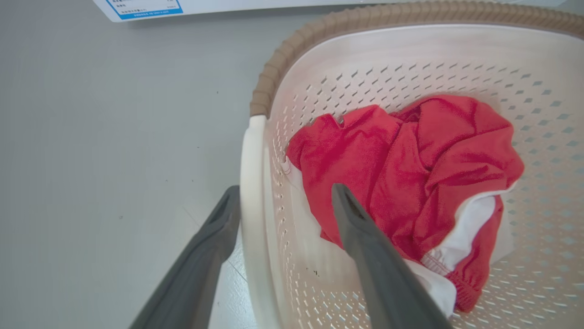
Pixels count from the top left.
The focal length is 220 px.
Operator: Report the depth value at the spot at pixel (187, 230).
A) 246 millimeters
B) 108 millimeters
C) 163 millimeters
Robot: A
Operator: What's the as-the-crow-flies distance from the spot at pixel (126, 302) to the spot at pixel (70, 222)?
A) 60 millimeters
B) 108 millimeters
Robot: B
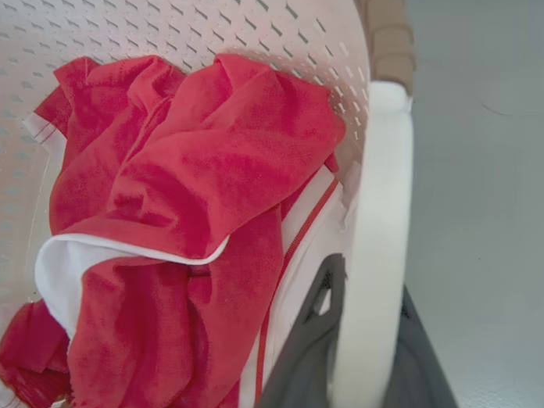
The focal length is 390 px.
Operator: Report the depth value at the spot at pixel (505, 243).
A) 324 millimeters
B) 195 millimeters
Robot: B
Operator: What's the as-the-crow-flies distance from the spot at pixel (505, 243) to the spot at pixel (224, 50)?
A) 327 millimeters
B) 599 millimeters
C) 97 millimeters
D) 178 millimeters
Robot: D
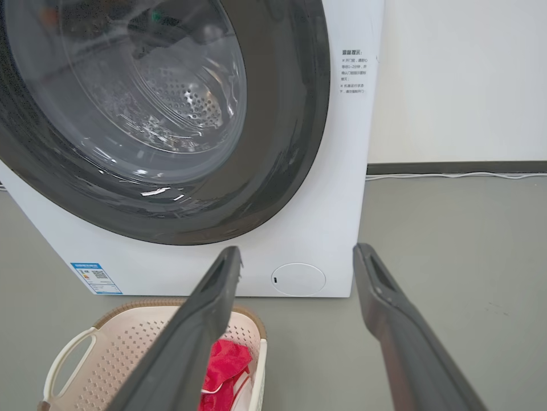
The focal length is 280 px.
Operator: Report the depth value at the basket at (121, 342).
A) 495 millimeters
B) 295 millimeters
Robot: A
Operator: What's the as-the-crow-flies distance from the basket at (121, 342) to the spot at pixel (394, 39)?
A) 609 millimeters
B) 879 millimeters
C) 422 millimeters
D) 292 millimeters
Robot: B
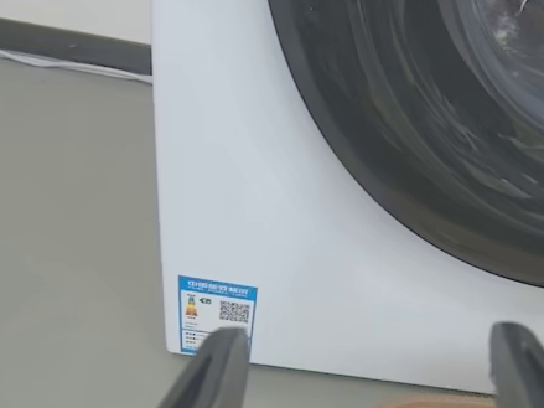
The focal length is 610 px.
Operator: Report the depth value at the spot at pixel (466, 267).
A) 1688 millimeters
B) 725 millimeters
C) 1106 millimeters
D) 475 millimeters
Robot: D
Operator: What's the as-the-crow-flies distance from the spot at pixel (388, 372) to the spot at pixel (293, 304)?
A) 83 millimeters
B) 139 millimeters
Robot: B
